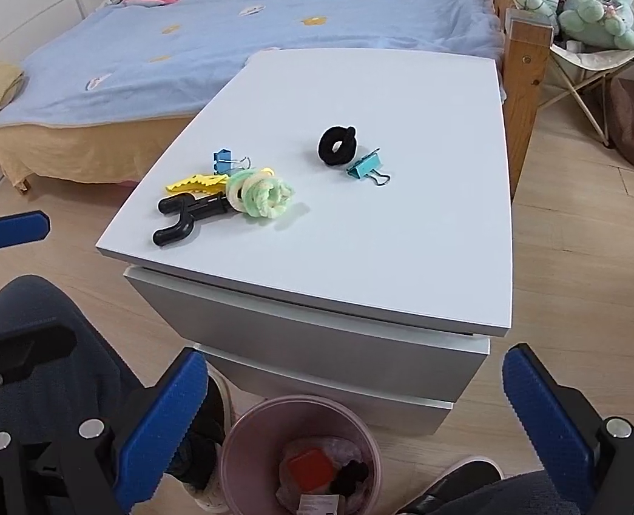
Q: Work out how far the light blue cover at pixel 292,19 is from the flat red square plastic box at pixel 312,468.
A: 0.994 m
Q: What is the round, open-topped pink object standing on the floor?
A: A waste bin
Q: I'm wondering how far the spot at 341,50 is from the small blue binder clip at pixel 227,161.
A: 0.279 m
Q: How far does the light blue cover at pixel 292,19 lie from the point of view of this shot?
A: 0.819 m
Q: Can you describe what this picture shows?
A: A gripper is held over a white set of drawers with a few small items on top, in a room with a bed behind it and a bin with rubbish in front.
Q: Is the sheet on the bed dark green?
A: No, it's light blue
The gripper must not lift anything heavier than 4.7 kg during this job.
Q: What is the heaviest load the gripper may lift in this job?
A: The gripper may lift at most 4.7 kg.
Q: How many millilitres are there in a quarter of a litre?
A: 250 millilitres
